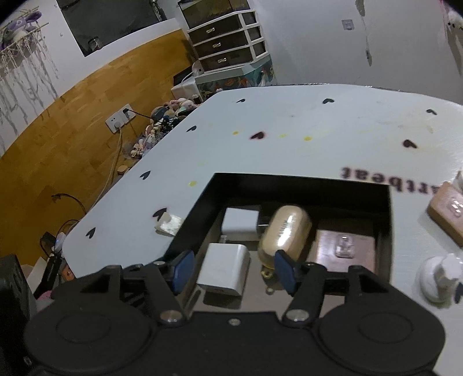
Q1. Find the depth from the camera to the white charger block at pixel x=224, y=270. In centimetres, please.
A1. 20.5 centimetres

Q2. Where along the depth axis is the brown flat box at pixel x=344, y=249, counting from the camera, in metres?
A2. 0.188 metres

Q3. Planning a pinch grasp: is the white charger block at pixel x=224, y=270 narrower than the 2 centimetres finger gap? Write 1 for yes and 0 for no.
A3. 0

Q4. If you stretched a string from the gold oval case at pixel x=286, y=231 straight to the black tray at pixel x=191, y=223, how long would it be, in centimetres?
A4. 9.9 centimetres

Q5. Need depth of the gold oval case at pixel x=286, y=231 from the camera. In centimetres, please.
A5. 19.9 centimetres

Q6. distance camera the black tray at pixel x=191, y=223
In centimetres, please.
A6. 22.4 centimetres

